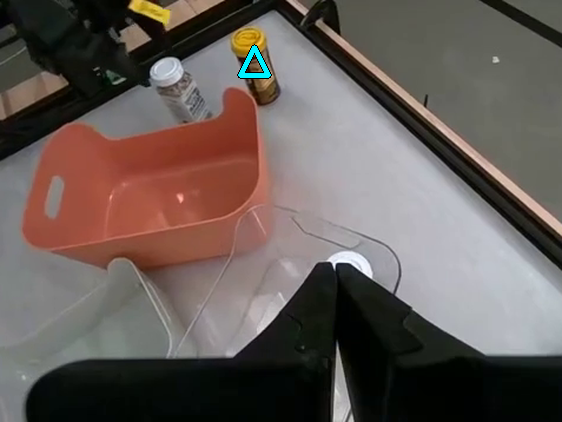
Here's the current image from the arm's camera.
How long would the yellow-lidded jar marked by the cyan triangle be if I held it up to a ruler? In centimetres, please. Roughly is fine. 11 centimetres
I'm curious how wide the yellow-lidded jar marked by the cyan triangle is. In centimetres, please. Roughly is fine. 4 centimetres
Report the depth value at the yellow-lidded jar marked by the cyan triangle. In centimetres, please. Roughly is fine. 53 centimetres
